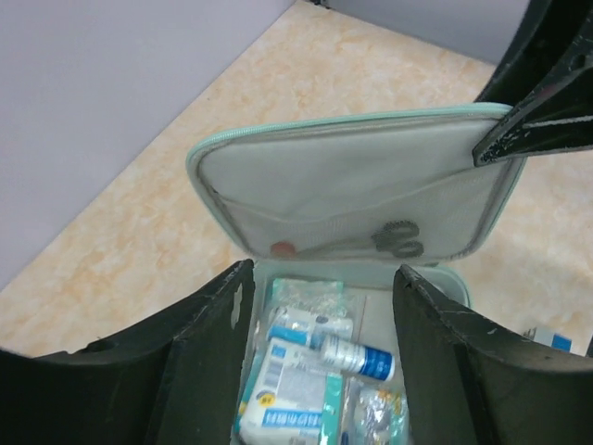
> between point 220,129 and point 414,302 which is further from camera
point 220,129
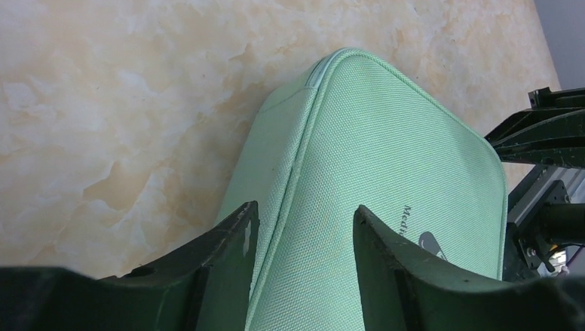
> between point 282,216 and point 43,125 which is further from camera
point 43,125
